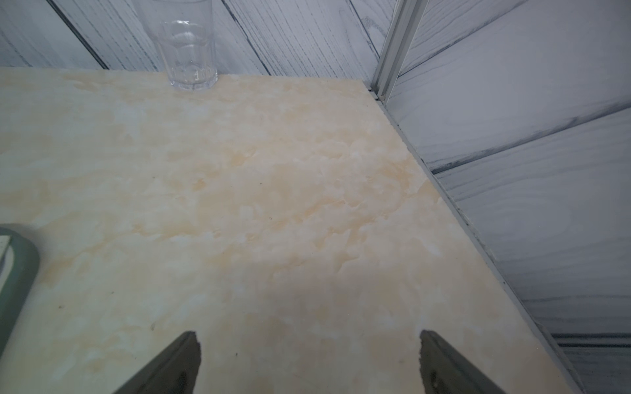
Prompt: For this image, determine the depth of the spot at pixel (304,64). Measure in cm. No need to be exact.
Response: I'd estimate 39 centimeters.

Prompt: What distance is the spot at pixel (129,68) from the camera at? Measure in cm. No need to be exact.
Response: Its depth is about 32 centimeters.

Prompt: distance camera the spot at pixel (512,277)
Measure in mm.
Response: Close to 278 millimeters.

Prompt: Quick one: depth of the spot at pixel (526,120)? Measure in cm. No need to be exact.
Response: The camera is 25 centimeters from the spot at pixel (526,120).

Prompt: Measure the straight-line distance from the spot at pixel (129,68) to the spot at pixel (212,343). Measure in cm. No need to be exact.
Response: That's roughly 38 centimeters.

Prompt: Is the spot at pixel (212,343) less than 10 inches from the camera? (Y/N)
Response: Y

